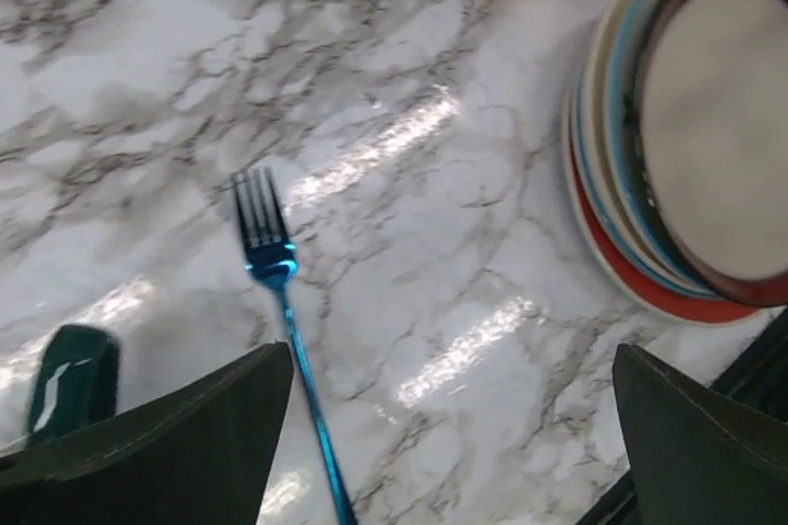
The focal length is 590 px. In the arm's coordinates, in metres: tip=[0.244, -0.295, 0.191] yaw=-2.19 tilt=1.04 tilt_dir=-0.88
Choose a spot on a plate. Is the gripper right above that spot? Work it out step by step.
Plate: at (749, 133)
Going straight down, the gripper lands at: (327, 353)
Gap right in the image: about 0.236 m
Gap up in the image: about 0.131 m
Image right, in the arm's axes = (cos(yaw), sin(yaw)) = (cos(-2.19), sin(-2.19)) = (-0.580, -0.814)
Image up, in the arm's axes = (-sin(yaw), cos(yaw)) = (0.814, -0.580)
Move = gap right * image right + gap up * image up = 0.236 * (-0.580, -0.814) + 0.131 * (0.814, -0.580) = (-0.030, -0.268) m
New position = tip + move = (0.244, -0.295) + (-0.030, -0.268) = (0.214, -0.563) m
Length of the move = sqrt((-0.030)^2 + (-0.268)^2) = 0.270 m
Lined up (within 0.02 m)? 0.270 >= 0.02, so no
